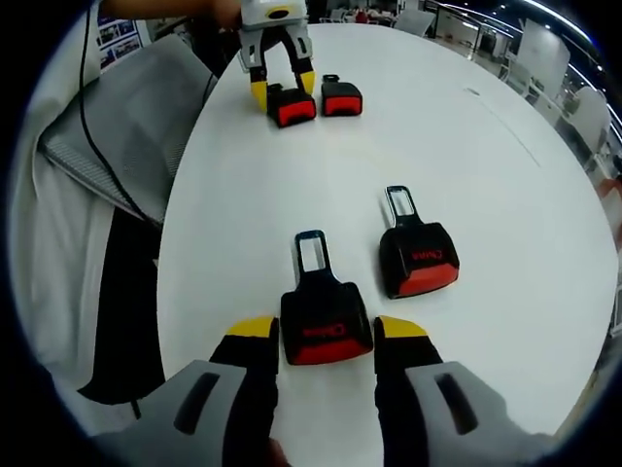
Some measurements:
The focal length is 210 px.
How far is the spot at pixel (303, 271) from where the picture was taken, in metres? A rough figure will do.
0.13 metres

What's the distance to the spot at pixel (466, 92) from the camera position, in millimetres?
350 millimetres

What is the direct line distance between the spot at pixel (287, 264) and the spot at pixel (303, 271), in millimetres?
17 millimetres

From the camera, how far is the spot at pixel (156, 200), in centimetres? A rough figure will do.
18 centimetres

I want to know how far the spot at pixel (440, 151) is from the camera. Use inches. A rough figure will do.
8 inches

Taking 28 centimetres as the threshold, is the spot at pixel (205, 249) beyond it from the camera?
nope

